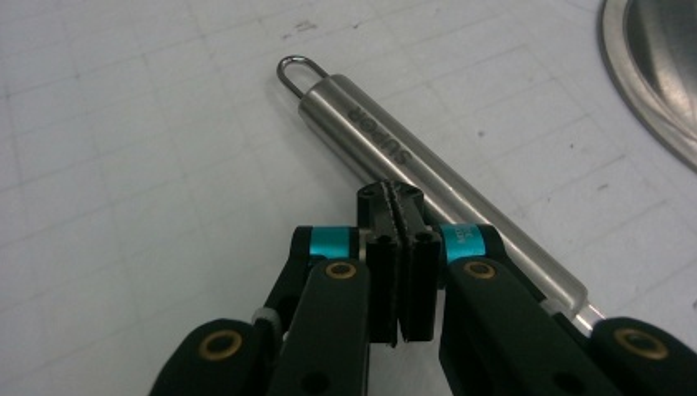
point (540, 25) distance from viewpoint (centimeters) = 15.4
depth of the spatula @ (413, 166) (centimeters) = 9.9
range to point (527, 161) (centimeters) = 12.5
point (659, 183) depth (from camera) (centimeters) = 12.3
camera-to-point (398, 282) distance (centimeters) = 7.4
range offset point (504, 52) behind point (52, 169) (centimeters) = 2.9
d(point (52, 169), point (540, 25)) (centimeters) = 19.5
